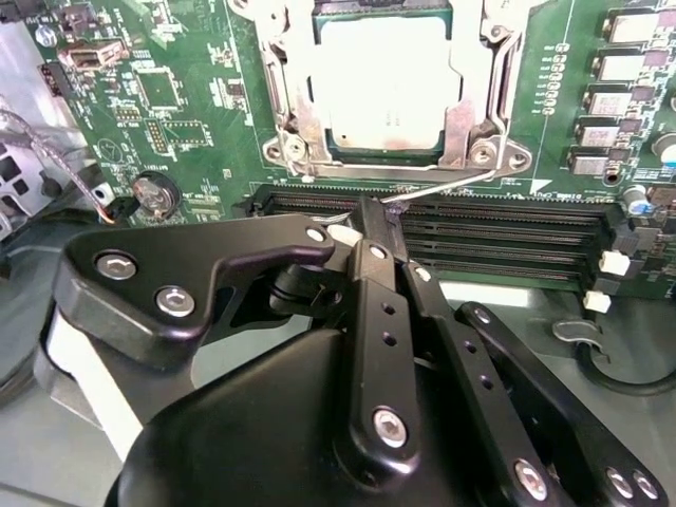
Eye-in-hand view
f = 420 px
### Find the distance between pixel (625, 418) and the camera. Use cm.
14.4 cm.

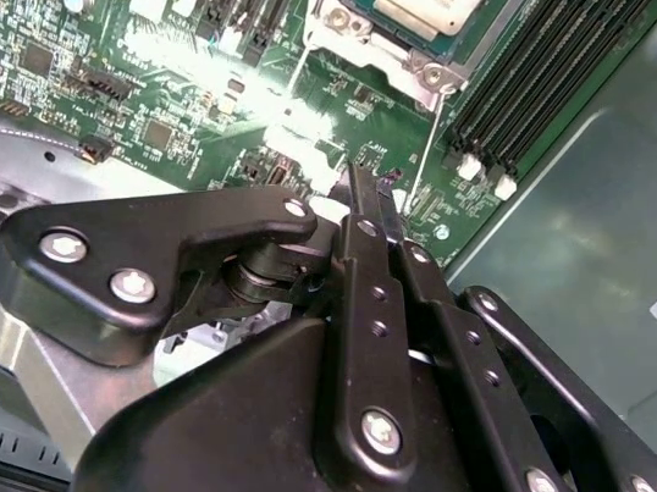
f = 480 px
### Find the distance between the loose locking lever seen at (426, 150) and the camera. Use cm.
22.5 cm.

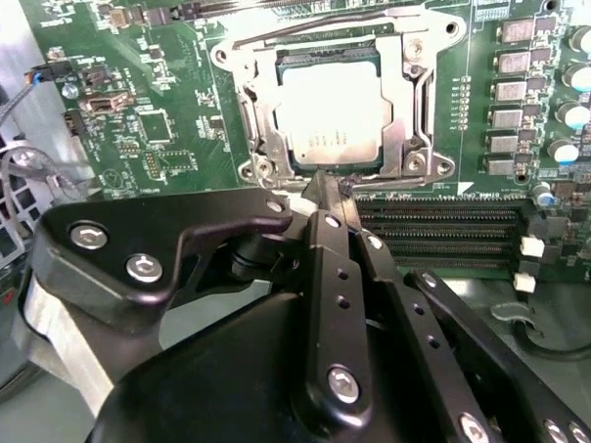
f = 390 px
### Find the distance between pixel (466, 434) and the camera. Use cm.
6.3 cm.

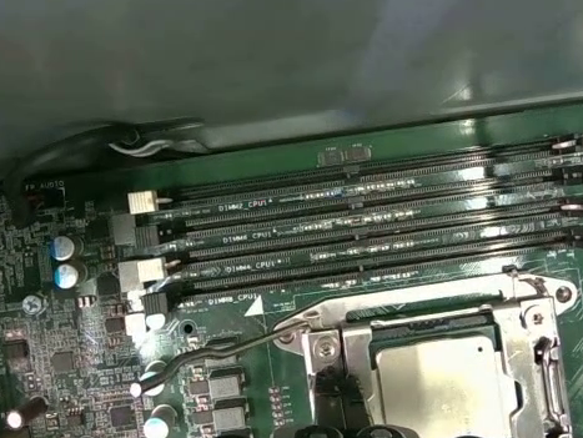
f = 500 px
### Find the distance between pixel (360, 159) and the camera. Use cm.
16.4 cm.

